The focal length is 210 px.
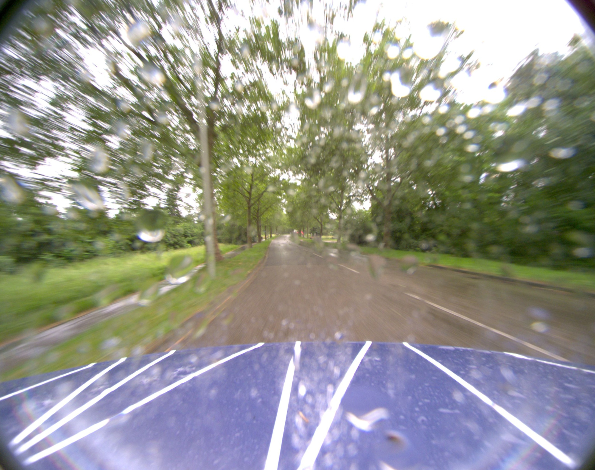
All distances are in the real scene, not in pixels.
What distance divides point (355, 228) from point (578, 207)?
96.0 feet

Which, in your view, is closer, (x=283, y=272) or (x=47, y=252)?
(x=283, y=272)

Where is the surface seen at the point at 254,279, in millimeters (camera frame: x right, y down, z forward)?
(-1646, 1594, 7857)

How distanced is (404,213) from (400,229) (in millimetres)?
4758

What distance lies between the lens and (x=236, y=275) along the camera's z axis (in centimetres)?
744

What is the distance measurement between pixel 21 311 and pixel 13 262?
1421 cm

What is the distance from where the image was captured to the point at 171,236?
38336 millimetres

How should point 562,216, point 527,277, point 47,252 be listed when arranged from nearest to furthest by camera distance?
point 527,277 < point 562,216 < point 47,252

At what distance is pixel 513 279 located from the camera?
6337mm

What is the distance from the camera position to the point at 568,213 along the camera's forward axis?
8.74 m

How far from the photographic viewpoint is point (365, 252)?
53.2ft

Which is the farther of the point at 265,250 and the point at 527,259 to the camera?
the point at 265,250

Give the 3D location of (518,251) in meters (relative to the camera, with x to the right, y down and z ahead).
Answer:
(13.07, 0.82, 12.41)

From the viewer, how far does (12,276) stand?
14845 millimetres

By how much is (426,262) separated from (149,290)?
1591 cm

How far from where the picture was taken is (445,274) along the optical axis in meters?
8.82

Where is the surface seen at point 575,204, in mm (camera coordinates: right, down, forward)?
(12206, -1435, 9226)

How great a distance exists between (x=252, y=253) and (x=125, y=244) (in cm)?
1990

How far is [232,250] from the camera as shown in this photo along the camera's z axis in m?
39.6

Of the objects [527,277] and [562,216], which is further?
[562,216]

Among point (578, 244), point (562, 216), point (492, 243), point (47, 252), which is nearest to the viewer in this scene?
point (562, 216)

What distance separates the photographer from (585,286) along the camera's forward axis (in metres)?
5.01

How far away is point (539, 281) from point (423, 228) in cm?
2515
